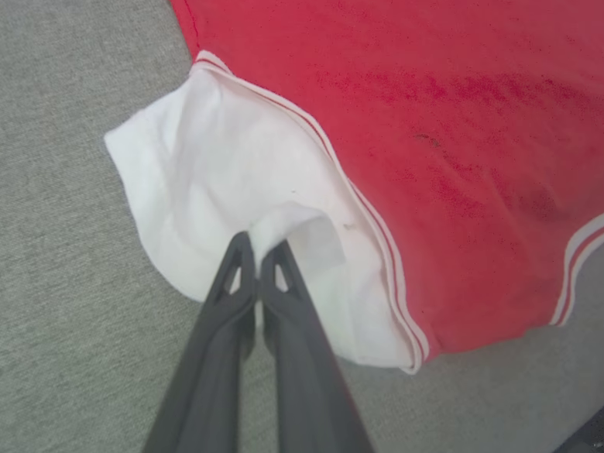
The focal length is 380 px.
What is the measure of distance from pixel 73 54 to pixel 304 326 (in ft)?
0.579

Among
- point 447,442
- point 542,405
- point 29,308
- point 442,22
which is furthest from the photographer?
point 442,22

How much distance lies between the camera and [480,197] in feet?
0.615

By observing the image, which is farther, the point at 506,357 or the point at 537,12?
the point at 537,12

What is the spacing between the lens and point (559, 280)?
7.46 inches

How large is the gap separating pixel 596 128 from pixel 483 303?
0.135 meters

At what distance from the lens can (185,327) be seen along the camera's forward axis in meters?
0.148

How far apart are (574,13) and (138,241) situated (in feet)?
0.994

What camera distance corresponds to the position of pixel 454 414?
0.175 m

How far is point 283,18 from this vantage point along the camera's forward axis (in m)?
0.199

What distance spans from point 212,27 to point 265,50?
0.029 meters

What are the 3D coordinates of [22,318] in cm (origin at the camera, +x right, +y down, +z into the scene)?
(-10.3, 3.4, 13.4)

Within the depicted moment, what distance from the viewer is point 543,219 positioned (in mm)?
199

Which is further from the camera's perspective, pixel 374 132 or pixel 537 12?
pixel 537 12

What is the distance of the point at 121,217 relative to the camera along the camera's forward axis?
0.497ft

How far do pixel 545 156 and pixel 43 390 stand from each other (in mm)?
256

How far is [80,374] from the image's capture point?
13.5cm

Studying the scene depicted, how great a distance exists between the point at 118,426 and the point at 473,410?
0.152 metres

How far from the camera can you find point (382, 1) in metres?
0.214

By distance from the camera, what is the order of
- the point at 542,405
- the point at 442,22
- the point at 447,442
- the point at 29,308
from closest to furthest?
the point at 29,308, the point at 447,442, the point at 542,405, the point at 442,22

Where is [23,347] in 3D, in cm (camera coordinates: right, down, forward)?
(-10.1, 4.4, 13.3)

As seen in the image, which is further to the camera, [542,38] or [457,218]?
[542,38]

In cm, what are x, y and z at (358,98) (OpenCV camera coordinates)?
(2.9, -6.5, 19.2)
